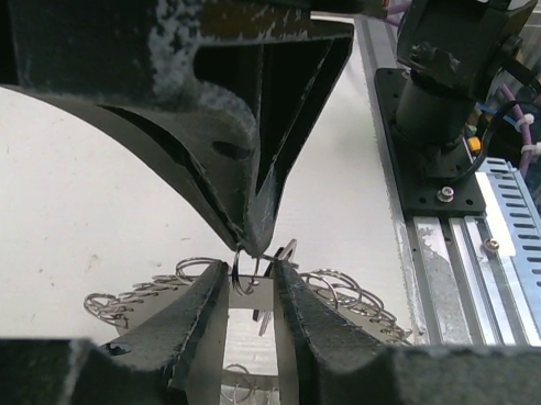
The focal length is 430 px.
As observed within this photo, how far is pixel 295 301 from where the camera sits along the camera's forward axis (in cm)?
10.3

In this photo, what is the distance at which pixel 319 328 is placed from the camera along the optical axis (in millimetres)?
86

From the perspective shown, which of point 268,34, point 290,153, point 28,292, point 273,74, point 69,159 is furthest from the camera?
point 69,159

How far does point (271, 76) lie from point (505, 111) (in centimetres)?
33.5

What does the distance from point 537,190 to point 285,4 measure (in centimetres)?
40.2

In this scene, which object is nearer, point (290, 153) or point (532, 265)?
point (290, 153)

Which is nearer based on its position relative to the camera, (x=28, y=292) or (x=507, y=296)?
(x=28, y=292)

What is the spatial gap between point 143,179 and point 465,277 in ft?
0.903

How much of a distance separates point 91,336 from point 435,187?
30.0 cm

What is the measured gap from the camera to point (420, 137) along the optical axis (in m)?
0.393

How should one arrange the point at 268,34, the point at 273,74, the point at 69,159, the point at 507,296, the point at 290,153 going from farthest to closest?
1. the point at 69,159
2. the point at 507,296
3. the point at 290,153
4. the point at 273,74
5. the point at 268,34

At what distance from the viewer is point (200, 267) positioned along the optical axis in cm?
32.2

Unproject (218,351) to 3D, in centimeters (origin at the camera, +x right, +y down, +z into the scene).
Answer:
(-1.5, 4.1, 11.8)

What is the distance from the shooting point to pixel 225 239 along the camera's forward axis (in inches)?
5.70

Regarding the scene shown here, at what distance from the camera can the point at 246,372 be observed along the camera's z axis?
276 mm

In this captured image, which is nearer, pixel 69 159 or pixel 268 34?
pixel 268 34

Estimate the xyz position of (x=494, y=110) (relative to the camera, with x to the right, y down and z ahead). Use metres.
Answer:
(0.232, -0.096, 0.457)

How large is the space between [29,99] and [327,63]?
1.339ft

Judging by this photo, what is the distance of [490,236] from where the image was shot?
35.9 cm

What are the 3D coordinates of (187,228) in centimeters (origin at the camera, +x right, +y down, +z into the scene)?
(-6.7, 2.1, 34.4)

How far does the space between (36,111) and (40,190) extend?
0.108 m

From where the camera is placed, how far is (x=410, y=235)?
35.8cm

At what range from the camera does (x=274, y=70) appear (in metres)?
0.115
